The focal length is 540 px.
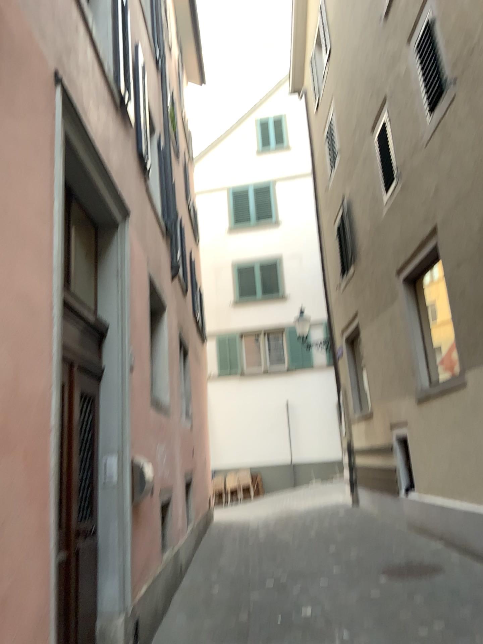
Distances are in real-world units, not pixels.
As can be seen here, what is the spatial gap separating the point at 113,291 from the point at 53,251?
5.46 feet

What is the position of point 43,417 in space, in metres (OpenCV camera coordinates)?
(-0.86, 0.42, 2.33)

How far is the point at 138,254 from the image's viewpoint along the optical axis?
491 centimetres

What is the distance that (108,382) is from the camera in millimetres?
3928

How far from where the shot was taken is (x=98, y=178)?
372 centimetres

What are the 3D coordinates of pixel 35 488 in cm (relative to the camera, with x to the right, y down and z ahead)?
(-85, 69, 221)

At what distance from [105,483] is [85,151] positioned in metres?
2.20

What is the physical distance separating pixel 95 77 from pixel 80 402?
227 centimetres

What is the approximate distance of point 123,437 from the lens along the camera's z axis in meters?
3.92

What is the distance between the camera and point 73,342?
332 cm

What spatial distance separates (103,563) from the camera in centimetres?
348

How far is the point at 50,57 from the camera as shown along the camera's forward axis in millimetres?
2828

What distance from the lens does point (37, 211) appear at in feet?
8.17

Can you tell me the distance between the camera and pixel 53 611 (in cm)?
230

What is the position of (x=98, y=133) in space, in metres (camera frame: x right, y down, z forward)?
(-0.99, -1.28, 3.71)
